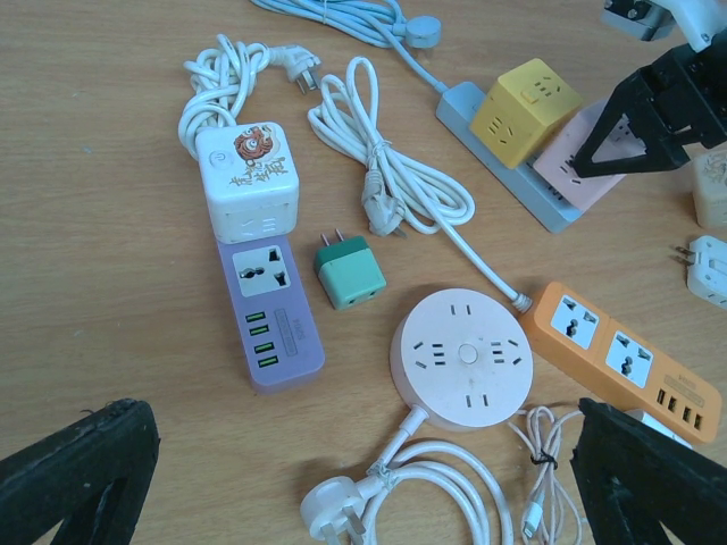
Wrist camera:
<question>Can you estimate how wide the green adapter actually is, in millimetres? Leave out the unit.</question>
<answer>44</answer>
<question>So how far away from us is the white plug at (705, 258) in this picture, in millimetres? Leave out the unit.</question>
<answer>423</answer>
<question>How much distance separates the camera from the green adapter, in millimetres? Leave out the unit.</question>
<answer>328</answer>
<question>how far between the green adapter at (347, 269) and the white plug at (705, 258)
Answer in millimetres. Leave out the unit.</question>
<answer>355</answer>
